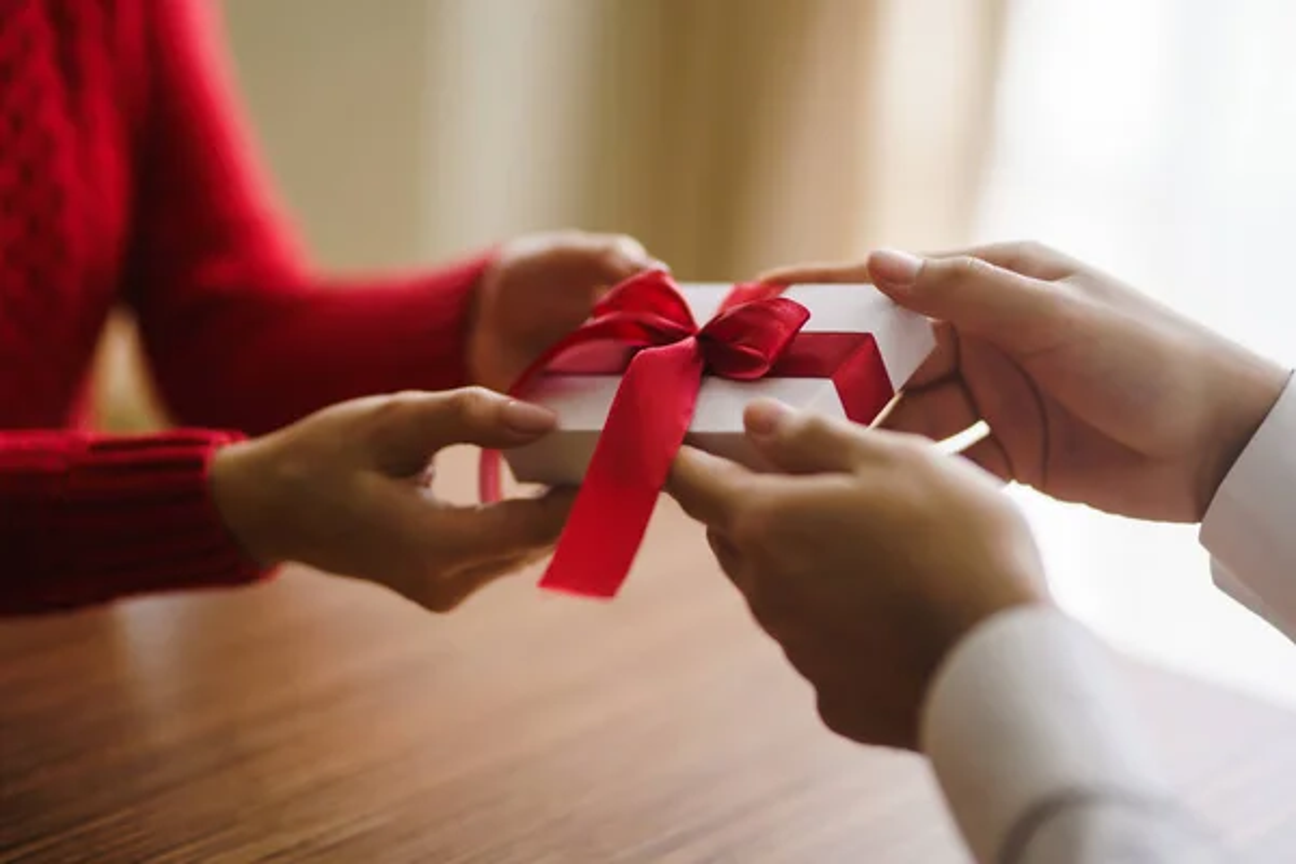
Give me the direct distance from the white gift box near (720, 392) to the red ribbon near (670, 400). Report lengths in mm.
21 mm
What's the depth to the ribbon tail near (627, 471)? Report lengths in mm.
744 mm
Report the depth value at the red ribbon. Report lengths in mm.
751 mm
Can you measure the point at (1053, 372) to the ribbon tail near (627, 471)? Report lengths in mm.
180 mm
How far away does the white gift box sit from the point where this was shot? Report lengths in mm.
762 mm
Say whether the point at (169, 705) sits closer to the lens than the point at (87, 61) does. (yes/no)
yes
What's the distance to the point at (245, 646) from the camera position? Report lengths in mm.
907 mm
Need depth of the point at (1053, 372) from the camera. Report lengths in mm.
816 mm
